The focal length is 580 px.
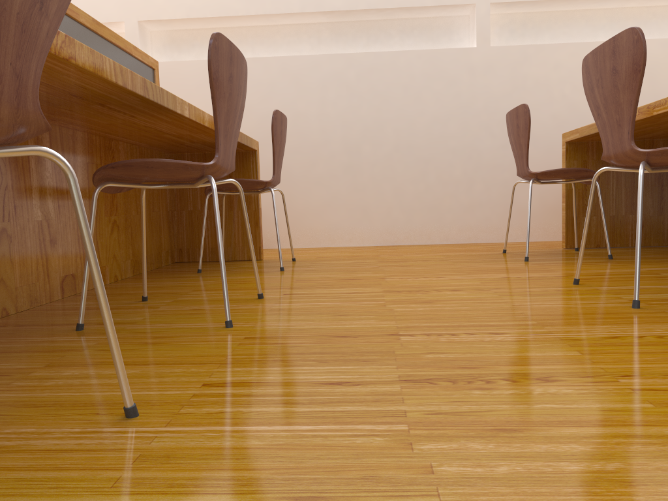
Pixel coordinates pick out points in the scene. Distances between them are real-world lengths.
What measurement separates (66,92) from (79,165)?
0.72 metres

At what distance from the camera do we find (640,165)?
4.80ft

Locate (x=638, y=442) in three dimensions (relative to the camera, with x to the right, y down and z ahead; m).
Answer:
(0.35, 0.22, 0.66)

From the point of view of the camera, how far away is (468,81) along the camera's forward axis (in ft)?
11.7

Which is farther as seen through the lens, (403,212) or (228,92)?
(403,212)

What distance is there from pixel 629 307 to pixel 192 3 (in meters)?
3.21

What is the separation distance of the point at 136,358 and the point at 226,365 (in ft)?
0.64

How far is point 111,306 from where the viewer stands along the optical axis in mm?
1687

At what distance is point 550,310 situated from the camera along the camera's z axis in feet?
4.67

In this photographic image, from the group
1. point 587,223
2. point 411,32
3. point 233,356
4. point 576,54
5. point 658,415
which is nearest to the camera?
point 658,415

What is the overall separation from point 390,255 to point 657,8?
245 centimetres

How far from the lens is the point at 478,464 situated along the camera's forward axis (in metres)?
0.61

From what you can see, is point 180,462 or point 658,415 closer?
point 180,462

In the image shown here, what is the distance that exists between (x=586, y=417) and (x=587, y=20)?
12.0ft

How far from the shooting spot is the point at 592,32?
3.72 metres

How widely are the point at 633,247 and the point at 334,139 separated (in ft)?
5.94

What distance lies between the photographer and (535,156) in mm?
3588

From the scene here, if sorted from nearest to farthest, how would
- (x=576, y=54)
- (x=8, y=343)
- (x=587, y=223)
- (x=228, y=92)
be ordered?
(x=8, y=343), (x=228, y=92), (x=587, y=223), (x=576, y=54)

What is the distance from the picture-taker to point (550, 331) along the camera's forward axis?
1.21m

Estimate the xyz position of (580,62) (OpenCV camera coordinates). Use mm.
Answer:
(1506, -1148, 3528)

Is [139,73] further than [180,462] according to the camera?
Yes

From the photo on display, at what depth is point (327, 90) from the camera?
143 inches

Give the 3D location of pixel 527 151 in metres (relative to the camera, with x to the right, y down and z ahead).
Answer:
(0.86, -0.44, 2.58)
